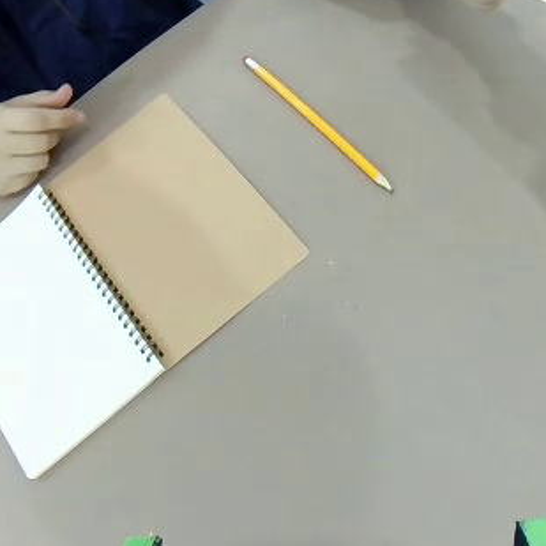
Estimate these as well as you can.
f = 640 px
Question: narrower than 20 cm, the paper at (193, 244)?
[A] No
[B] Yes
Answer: B

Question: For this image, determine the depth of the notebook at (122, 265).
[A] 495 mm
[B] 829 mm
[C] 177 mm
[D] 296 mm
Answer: A

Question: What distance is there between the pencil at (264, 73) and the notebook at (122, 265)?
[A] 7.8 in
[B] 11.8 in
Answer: A

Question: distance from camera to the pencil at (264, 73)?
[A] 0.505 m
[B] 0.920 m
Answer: A

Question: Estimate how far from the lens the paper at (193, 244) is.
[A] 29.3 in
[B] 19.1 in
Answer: B

